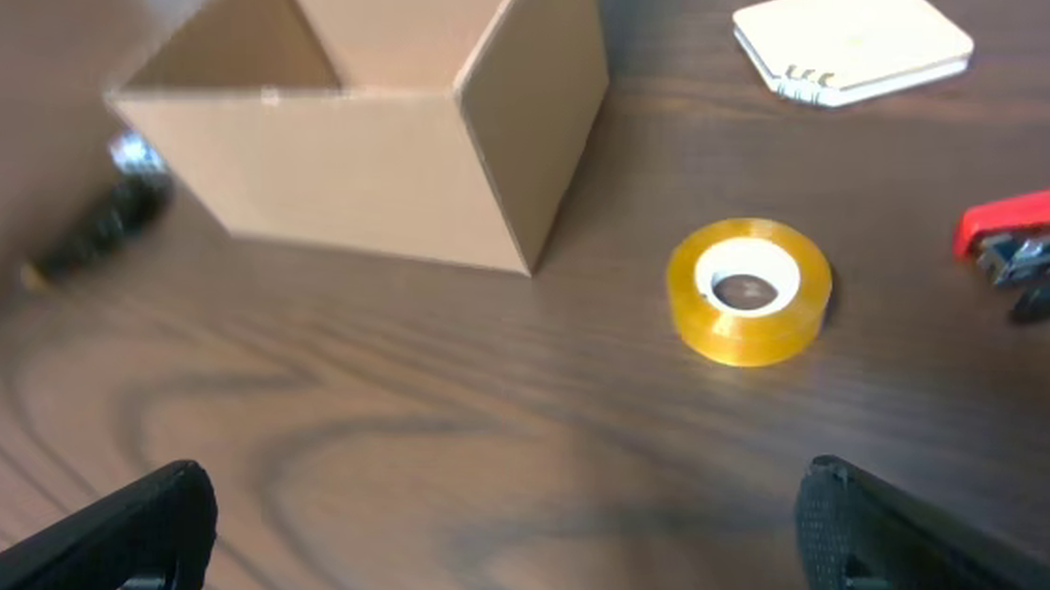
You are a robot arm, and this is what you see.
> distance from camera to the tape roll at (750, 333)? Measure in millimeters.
209 millimeters
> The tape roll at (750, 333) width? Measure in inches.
2.1 inches
